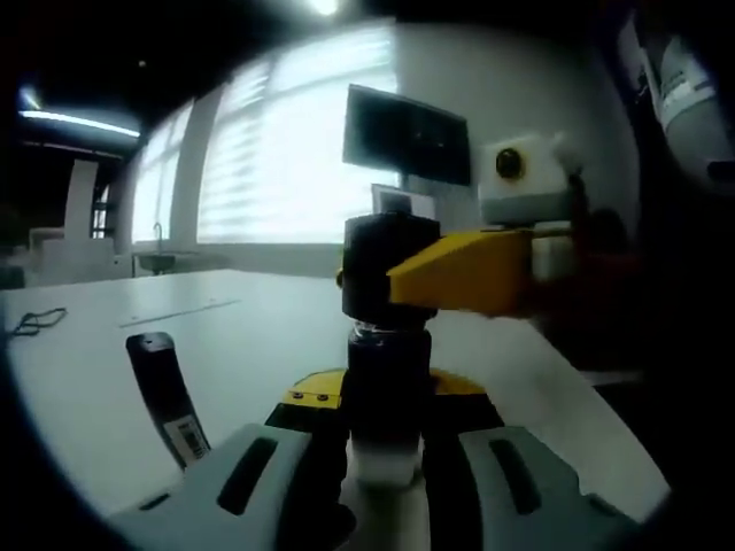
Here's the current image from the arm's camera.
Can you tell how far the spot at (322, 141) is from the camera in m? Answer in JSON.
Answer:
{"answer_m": 1.40}
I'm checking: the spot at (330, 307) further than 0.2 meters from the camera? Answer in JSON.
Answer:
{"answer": true}
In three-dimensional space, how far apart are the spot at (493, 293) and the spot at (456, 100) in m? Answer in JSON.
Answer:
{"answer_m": 1.52}
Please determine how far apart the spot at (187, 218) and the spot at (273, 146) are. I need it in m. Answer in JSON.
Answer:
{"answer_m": 1.17}
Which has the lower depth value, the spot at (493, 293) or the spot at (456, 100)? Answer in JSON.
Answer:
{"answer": "spot at (493, 293)"}
